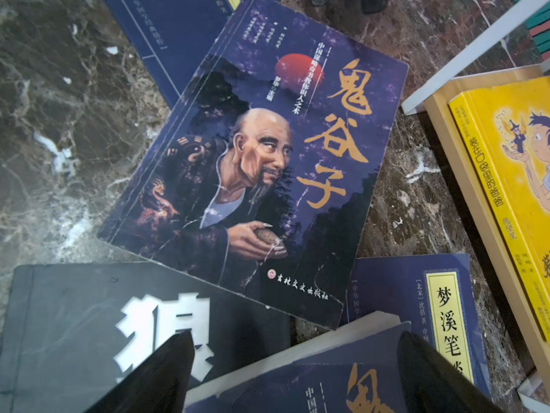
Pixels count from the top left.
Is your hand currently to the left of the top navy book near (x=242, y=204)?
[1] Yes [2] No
2

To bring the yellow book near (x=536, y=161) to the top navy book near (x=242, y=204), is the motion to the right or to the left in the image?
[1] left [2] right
1

